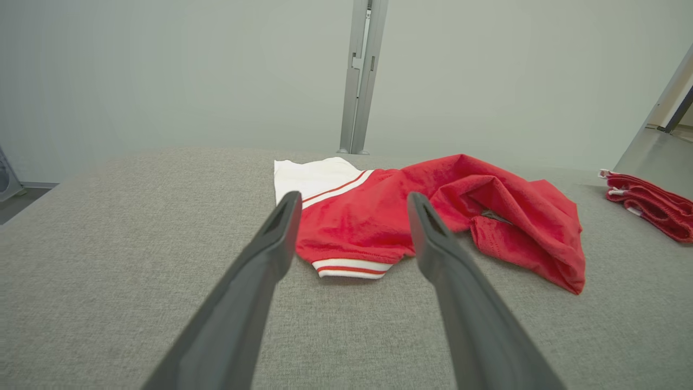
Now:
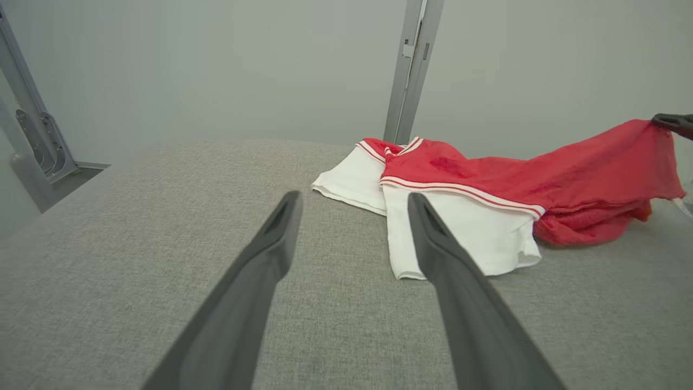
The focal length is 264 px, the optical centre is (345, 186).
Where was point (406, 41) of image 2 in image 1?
[354, 54]
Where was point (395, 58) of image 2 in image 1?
[345, 69]
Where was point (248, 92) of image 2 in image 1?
[205, 104]
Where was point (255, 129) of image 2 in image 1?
[213, 141]
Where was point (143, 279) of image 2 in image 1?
[106, 275]
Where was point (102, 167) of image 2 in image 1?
[50, 186]
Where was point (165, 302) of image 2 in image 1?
[127, 293]
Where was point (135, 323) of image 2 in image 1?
[100, 311]
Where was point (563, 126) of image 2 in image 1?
[497, 128]
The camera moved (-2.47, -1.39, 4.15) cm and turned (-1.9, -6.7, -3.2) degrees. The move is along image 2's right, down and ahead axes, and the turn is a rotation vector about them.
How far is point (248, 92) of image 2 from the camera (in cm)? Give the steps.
In image 1: (205, 104)
Lens distortion: small
Without the rotation = (205, 104) rotated by (1.9, 6.7, 3.2) degrees = (246, 92)
Parallax in x = 246 - 248 = -2 px, too small to triangulate
Estimated depth: about 68.3 cm
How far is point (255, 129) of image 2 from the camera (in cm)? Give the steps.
In image 1: (213, 141)
Lens distortion: small
Without the rotation = (213, 141) rotated by (1.9, 6.7, 3.2) degrees = (252, 128)
Parallax in x = 252 - 255 = -3 px, too small to triangulate
Estimated depth: about 73.9 cm
